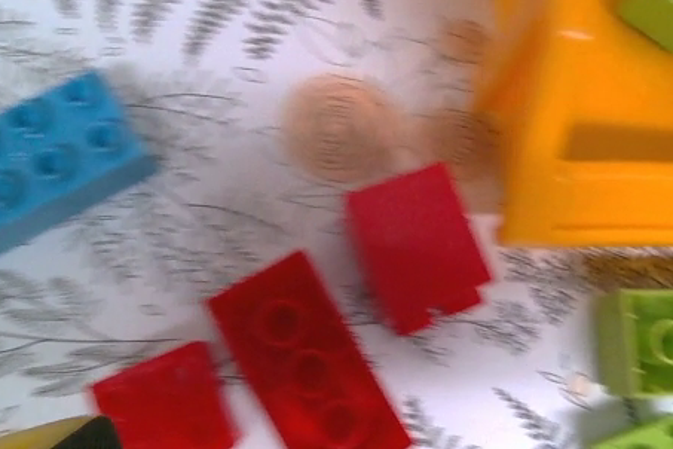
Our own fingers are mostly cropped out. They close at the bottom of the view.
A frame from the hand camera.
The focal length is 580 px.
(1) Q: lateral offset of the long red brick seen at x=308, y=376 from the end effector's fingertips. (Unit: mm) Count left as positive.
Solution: 25
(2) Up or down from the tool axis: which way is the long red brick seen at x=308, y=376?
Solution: down
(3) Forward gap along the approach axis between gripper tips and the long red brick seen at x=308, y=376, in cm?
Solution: 5.7
